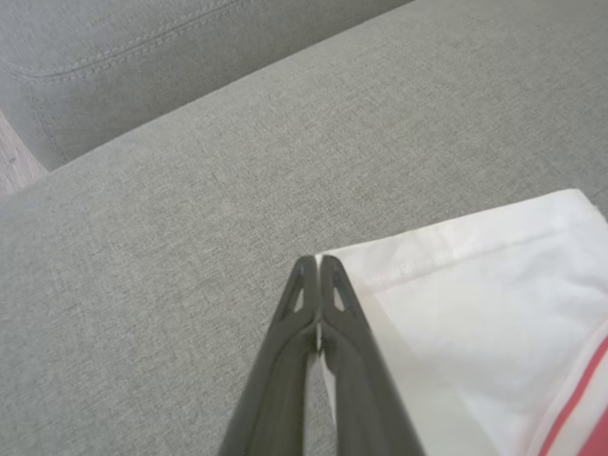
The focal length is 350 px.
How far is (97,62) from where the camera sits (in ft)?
0.88

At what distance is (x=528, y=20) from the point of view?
0.715 feet

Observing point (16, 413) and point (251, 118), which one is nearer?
point (16, 413)

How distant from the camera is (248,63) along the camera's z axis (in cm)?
31.2

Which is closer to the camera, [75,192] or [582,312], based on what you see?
[582,312]

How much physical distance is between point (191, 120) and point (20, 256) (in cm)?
11.6

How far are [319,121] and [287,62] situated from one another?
0.07 meters

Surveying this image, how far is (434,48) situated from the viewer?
0.21 metres

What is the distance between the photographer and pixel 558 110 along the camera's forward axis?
0.18 meters

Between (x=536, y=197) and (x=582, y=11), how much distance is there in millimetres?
161

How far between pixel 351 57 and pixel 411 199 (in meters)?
0.11

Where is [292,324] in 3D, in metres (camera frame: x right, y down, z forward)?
(-0.003, 0.022, 0.080)

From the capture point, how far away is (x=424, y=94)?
0.20 metres

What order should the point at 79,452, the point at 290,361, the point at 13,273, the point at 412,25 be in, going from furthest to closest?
the point at 412,25, the point at 13,273, the point at 79,452, the point at 290,361

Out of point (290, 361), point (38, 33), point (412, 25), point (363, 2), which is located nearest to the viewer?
point (290, 361)

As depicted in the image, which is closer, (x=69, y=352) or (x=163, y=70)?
(x=69, y=352)

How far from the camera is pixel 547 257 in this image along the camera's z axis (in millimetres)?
146

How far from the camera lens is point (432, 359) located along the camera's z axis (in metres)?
0.14

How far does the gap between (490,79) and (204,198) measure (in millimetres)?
173

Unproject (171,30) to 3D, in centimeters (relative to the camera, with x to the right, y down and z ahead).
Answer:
(-10.4, -15.6, 27.8)

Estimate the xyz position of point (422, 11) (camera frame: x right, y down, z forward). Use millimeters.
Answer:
(83, -150, 239)

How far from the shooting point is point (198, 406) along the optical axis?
13.8 centimetres

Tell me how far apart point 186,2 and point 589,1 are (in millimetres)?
294
